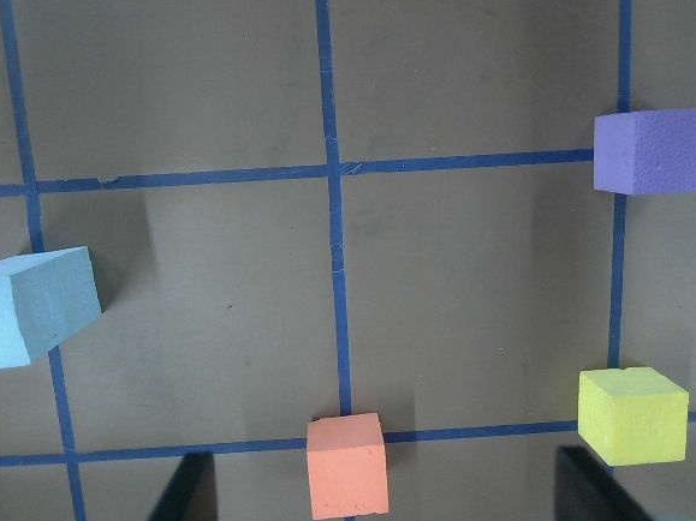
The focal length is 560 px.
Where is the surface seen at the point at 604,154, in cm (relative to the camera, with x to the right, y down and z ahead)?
(20.3, -8.5, 44.1)

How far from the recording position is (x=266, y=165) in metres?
0.45

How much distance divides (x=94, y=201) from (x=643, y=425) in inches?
18.80

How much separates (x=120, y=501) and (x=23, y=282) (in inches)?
9.75

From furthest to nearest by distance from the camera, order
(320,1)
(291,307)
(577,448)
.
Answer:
1. (291,307)
2. (320,1)
3. (577,448)

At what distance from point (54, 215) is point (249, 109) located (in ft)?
0.60

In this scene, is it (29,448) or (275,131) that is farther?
(29,448)

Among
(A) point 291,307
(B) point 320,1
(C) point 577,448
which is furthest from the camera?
(A) point 291,307

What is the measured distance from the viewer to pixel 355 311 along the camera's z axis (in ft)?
1.57

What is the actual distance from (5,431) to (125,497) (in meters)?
0.12

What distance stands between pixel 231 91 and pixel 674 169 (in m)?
0.34

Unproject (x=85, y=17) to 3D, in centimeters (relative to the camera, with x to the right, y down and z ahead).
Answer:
(-20.2, -18.8, 42.5)

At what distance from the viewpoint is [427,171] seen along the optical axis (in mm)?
457

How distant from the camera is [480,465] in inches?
20.09

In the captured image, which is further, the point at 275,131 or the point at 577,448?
the point at 275,131

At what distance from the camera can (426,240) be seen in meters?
0.47

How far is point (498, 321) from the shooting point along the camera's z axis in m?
0.48

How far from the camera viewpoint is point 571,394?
50.0 centimetres

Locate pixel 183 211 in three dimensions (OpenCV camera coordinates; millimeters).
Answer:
(-136, -40, 457)

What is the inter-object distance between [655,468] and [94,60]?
0.60 meters

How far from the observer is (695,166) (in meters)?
0.40

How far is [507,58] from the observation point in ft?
1.45

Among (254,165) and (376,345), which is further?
(376,345)
